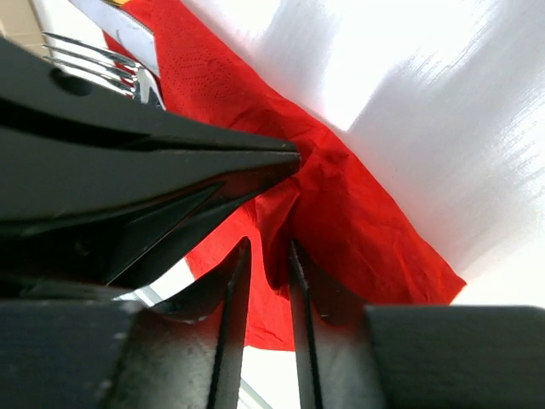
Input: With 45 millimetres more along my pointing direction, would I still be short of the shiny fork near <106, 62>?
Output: Yes
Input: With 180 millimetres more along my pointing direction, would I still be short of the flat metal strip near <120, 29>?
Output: No
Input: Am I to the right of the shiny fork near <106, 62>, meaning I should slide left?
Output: Yes
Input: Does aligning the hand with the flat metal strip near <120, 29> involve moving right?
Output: No
